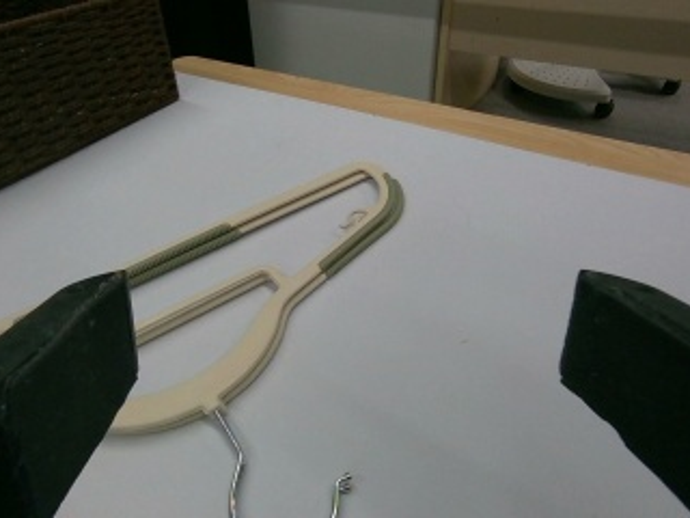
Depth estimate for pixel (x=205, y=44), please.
145.5 cm.
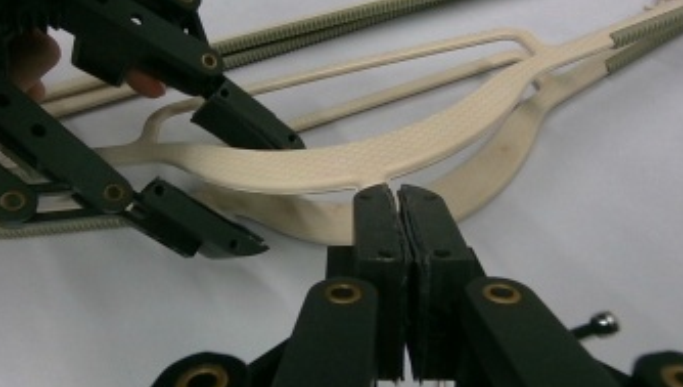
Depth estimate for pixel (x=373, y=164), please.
11.6 cm.
